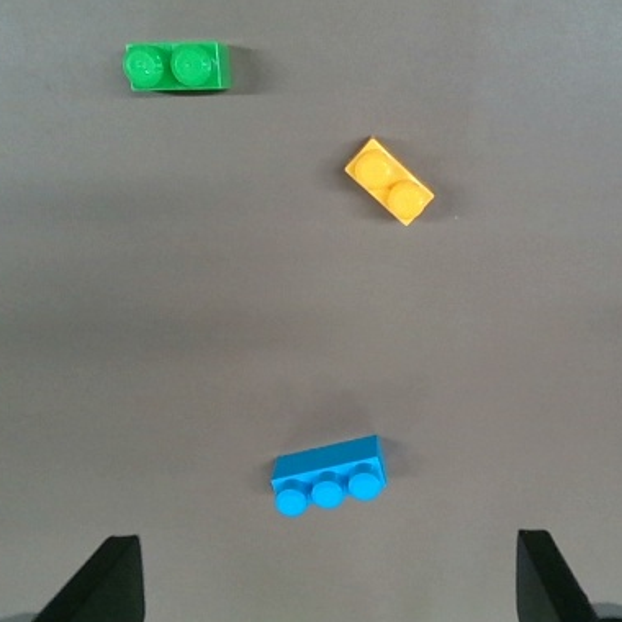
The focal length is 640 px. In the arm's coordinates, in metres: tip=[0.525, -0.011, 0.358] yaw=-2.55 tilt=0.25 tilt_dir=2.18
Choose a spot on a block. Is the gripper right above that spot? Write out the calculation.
Block: pixel (320, 477)
Spot straight below the gripper: (356, 230)
Offset right in the image ≈ -0.037 m
Offset up in the image ≈ -0.200 m
Image right, in the arm's axes = (cos(yaw), sin(yaw)) = (cos(-2.55), sin(-2.55)) = (-0.830, -0.558)
Image up, in the arm's axes = (-sin(yaw), cos(yaw)) = (0.558, -0.830)
Move = offset right × image right + offset up × image up = -0.037 × (-0.830, -0.558) + (-0.200) × (0.558, -0.830) = (-0.081, 0.187) m
New position = tip + move = (0.525, -0.011) + (-0.081, 0.187) = (0.444, 0.176) m
Distance to move = √((-0.081)² + 0.187²) = 0.204 m
Lined up (within 0.02 m)? 0.204 ≥ 0.02, so no
